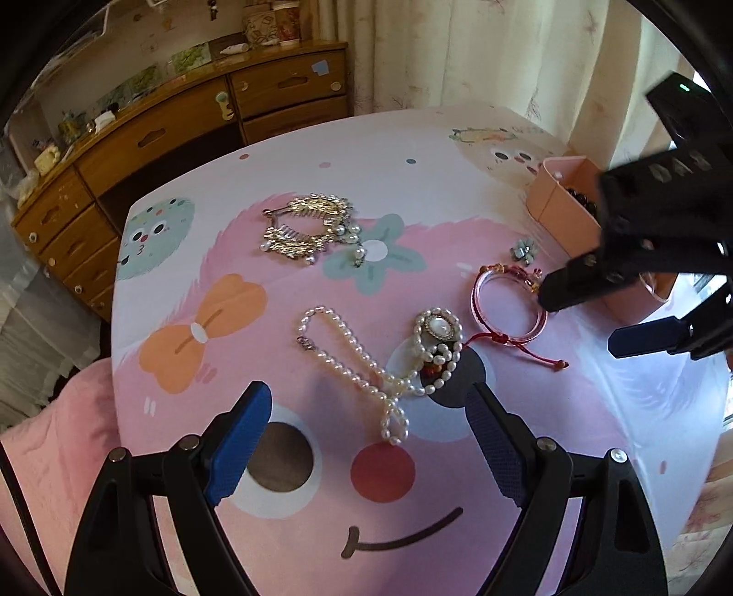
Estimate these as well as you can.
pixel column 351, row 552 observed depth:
109 mm
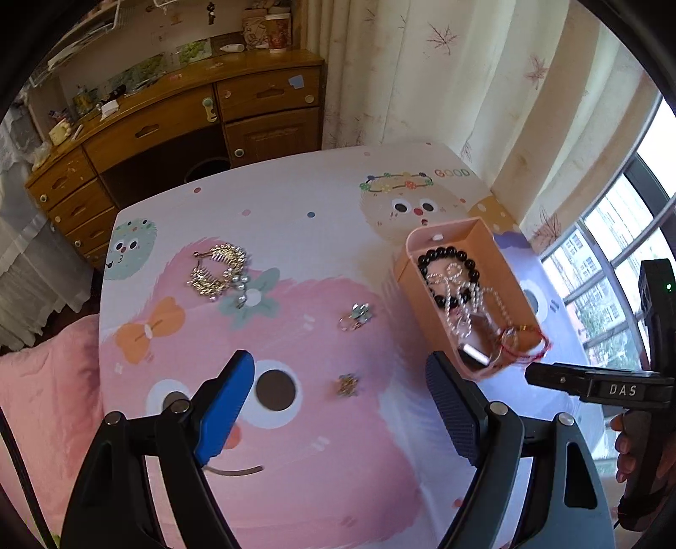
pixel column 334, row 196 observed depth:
357 mm
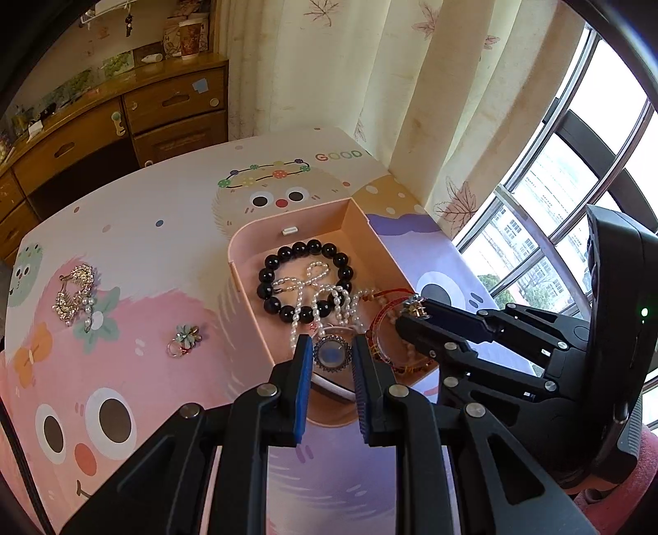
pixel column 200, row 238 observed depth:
248 mm
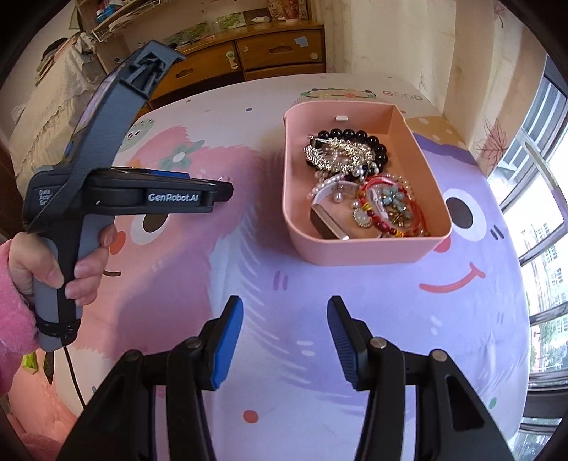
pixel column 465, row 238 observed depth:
164 mm
